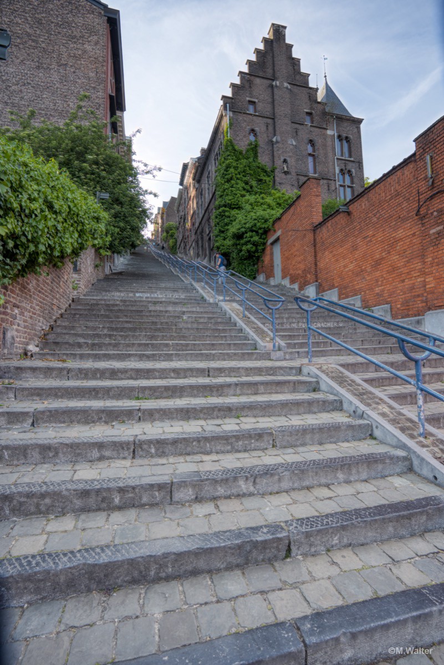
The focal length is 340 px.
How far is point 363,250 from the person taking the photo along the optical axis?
9.20 metres

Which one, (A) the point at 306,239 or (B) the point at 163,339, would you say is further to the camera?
(A) the point at 306,239

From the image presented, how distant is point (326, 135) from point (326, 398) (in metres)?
26.5

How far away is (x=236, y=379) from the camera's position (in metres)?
4.81

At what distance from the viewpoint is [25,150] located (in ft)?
15.9

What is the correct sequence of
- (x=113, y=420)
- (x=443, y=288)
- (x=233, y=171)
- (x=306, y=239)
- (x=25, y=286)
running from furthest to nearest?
1. (x=233, y=171)
2. (x=306, y=239)
3. (x=443, y=288)
4. (x=25, y=286)
5. (x=113, y=420)

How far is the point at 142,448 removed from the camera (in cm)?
307

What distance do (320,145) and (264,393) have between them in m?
25.5

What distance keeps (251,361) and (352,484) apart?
129 inches

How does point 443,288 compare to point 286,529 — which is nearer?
point 286,529

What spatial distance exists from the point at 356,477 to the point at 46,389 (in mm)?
3471

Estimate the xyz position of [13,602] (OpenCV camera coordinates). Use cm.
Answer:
(-115, 149, 185)

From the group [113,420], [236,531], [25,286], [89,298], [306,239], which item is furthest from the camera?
[306,239]

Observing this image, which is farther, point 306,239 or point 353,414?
point 306,239

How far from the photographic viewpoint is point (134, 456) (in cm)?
304

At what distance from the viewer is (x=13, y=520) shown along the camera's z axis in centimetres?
234

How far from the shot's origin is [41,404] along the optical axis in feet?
12.3

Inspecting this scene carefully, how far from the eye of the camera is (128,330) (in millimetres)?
6926

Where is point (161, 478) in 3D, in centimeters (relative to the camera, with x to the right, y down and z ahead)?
(-47, 115, 263)

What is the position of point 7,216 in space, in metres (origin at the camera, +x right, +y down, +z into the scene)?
(-2.62, -1.41, 4.09)

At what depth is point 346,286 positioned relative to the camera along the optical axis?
10016mm

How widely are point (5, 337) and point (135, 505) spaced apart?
353 centimetres

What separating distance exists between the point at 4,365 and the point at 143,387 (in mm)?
1929
